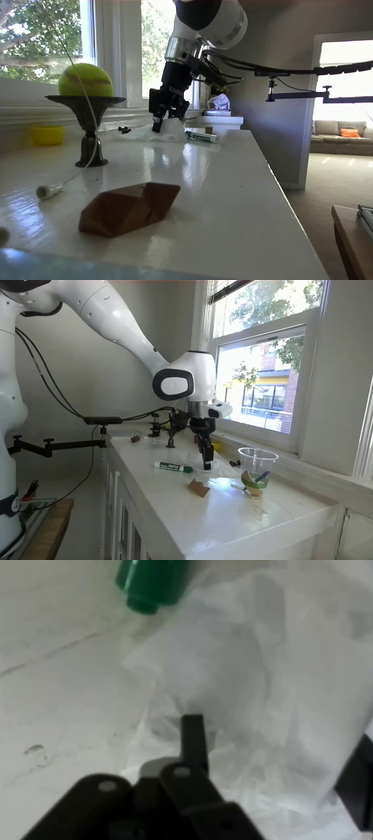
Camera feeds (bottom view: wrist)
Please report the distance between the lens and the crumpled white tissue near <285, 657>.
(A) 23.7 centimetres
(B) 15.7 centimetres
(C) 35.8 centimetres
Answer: B
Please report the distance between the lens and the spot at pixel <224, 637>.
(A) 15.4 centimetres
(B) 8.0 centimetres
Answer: A
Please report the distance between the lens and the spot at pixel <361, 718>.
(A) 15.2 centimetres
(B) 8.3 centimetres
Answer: A
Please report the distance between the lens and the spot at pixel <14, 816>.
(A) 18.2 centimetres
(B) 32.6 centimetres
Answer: A
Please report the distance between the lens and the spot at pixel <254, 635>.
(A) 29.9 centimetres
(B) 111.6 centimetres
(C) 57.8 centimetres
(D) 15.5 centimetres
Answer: D
